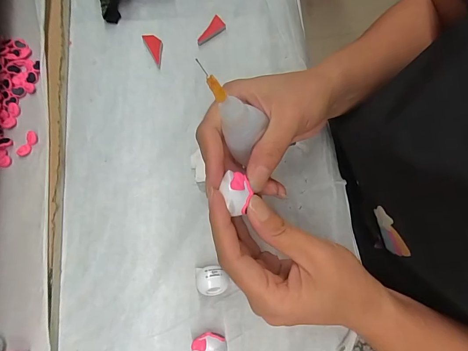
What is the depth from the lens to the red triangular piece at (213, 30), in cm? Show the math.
Edge pixels: (219, 17), (199, 45)
True size across the line of sight: about 3.5 cm
Size in pixels = sqrt((219 - 199)^2 + (45 - 17)^2) = 34 px
Focal length: about 320 px
Depth = focal length * true size / size in pixels = 320 * 3.5 / 34 = 32.9 cm
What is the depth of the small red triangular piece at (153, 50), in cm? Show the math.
Edge pixels: (142, 35), (160, 67)
True size across the line of sight: about 3.7 cm
Size in pixels = sqrt((160 - 142)^2 + (67 - 35)^2) = 37 px
Depth = focal length * true size / size in pixels = 320 * 3.7 / 37 = 32.0 cm
